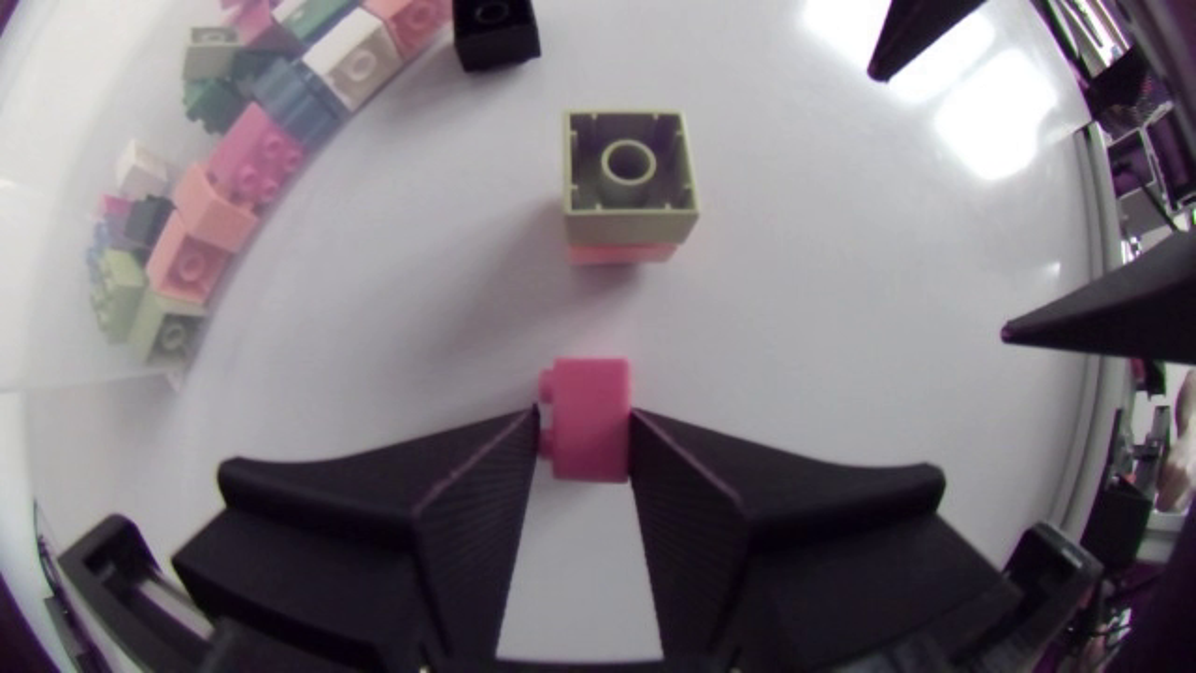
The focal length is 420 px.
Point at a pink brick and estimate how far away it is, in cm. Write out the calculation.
Position in the image: (583, 412)
Edges: (584, 359), (584, 481)
Span in pixels = 481 − 359 = 122 px
Real span ≈ 3.1 cm
Distance = focal length × real span / span in pixels = 420 × 3.1 / 122 = 10.7 cm
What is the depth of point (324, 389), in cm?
13.5
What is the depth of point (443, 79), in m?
0.152
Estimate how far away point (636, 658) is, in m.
0.119
